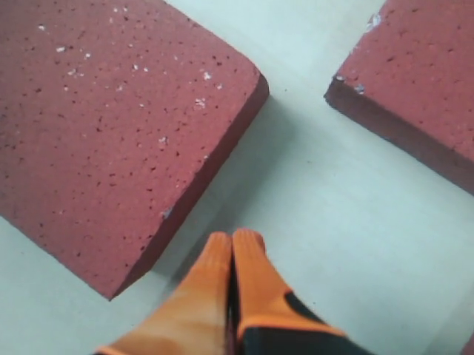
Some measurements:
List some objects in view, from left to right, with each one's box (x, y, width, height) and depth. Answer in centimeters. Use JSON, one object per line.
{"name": "red foam block", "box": [0, 0, 269, 298], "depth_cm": 16.3}
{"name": "red foam block", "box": [325, 0, 149, 194], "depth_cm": 14.6}

